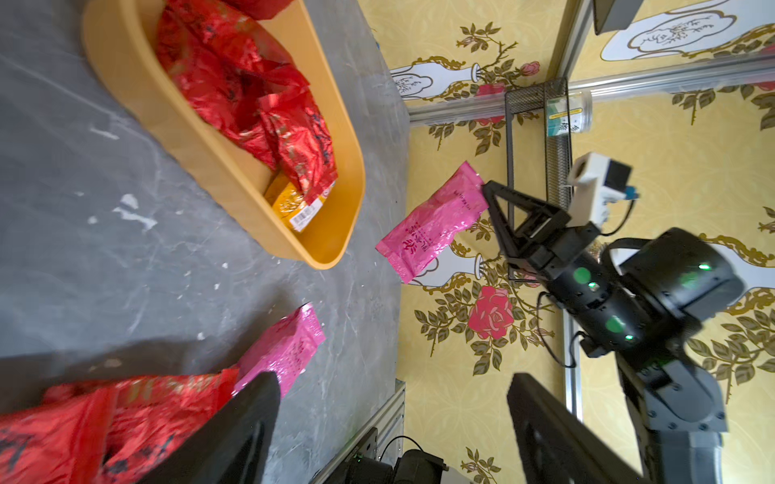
From the gripper camera's point of view, where exactly is the white label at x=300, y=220? Please answer with x, y, z in cm using the axes x right, y down, z forward.

(-9.8, -1.5, 29.8)

What would the camera-frame (x right, y down, z forward) coordinates of the pink sachet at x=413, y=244 be, in cm, if you shifted the origin to the gripper's fingertips?

(2.7, -4.0, 20.6)

